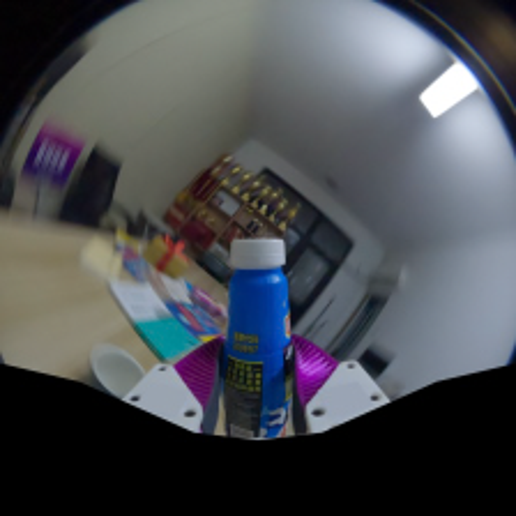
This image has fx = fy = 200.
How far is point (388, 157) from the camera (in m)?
1.85
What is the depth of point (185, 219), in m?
3.28
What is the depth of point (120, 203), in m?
1.92
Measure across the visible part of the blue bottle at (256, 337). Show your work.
Real size ≈ 3.5 cm
Endpoints: (226, 337), (289, 337)
Size in pixels = 289 - 226 = 63 px
